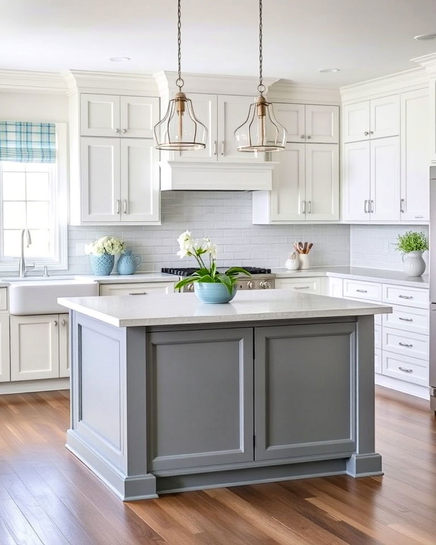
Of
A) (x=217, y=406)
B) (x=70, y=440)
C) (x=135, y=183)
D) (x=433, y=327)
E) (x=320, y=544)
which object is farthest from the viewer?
(x=135, y=183)

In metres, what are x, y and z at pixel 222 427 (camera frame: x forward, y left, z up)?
(3.94, -0.02, -0.78)

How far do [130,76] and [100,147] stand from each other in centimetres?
64

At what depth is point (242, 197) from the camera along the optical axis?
7.39 metres

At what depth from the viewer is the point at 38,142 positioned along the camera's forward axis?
6703mm

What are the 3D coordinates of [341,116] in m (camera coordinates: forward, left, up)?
(7.36, -1.15, 1.46)

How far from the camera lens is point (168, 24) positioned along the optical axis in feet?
16.2

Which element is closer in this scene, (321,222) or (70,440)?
(70,440)

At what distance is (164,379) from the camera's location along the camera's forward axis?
3838mm

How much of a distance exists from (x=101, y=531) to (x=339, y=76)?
15.2 feet

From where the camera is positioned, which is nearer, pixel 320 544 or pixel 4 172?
pixel 320 544

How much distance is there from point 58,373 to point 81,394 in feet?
6.04

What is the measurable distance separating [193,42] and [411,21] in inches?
57.4

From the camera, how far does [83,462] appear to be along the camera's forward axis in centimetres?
436

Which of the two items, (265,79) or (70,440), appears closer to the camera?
(70,440)

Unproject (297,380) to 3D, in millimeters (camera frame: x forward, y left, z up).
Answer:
(4066, -409, -556)

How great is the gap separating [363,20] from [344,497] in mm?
2890

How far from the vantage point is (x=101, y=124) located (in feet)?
21.5

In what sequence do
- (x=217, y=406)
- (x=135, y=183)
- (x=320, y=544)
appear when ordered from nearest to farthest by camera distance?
(x=320, y=544)
(x=217, y=406)
(x=135, y=183)

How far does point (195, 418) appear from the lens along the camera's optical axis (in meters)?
3.90

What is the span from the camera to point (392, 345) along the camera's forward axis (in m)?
6.26

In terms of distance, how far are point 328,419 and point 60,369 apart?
285 cm

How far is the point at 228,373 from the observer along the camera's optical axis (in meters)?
3.95
